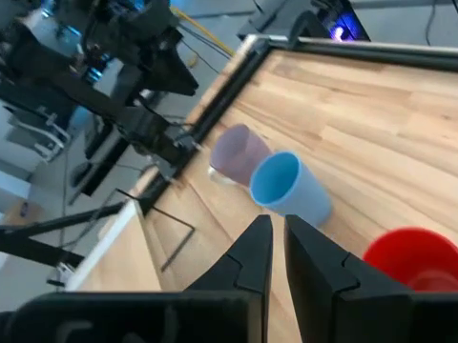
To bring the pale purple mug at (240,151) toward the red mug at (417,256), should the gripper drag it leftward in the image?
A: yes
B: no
B
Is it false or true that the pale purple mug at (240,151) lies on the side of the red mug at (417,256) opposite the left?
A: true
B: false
B
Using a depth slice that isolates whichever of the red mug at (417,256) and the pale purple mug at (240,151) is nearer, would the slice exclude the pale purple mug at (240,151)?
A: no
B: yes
B
